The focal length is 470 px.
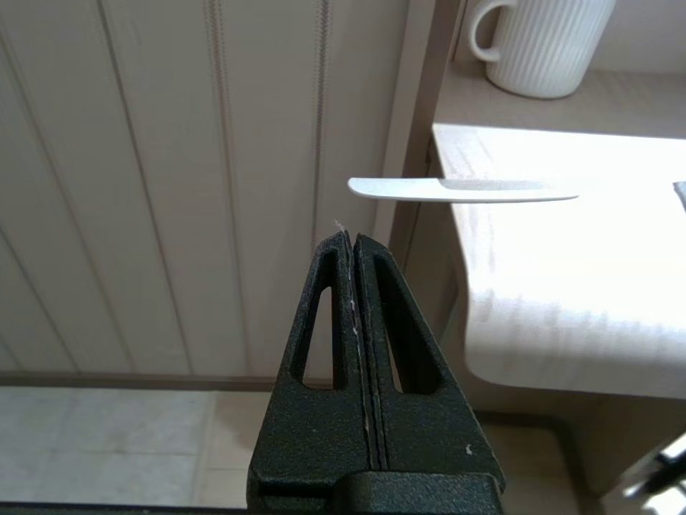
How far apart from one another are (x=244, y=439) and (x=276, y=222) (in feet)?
1.681

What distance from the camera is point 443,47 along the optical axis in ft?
1.223

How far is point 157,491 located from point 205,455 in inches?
4.35

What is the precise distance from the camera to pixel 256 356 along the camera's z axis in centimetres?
98.0

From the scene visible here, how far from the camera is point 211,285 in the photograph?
0.812m

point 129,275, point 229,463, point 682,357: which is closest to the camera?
point 682,357

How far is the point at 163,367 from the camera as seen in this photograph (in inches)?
38.55

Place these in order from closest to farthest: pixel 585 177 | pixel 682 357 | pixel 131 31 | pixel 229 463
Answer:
1. pixel 682 357
2. pixel 585 177
3. pixel 131 31
4. pixel 229 463

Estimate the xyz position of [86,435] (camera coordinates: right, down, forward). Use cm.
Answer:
(-53.2, 36.9, 91.5)

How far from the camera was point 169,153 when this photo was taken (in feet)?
2.043

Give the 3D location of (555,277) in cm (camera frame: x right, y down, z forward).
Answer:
(11.9, 1.1, 27.1)

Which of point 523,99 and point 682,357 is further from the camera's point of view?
point 523,99

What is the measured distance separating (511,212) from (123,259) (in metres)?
0.649

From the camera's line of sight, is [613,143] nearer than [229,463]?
Yes

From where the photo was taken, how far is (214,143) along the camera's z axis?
24.33 inches

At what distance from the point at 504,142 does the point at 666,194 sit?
0.370ft

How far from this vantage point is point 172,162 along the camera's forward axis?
0.632 m

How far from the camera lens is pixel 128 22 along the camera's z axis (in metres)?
0.505

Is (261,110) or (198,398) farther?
(198,398)

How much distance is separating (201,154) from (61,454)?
70.3cm

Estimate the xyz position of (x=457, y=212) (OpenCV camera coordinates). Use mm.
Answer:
(74, -29, 310)

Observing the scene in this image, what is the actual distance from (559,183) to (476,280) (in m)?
0.117

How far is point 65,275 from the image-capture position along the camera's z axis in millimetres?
766
